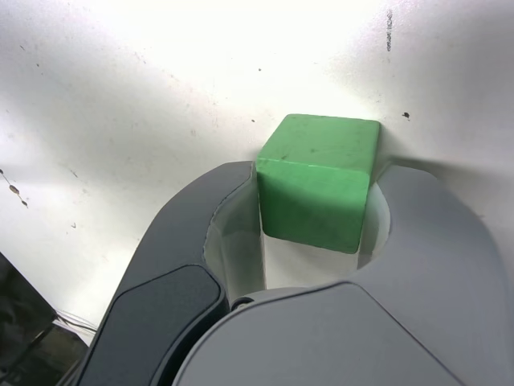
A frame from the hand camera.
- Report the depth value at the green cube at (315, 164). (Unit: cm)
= 10.2
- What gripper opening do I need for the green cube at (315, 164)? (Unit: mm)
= 38
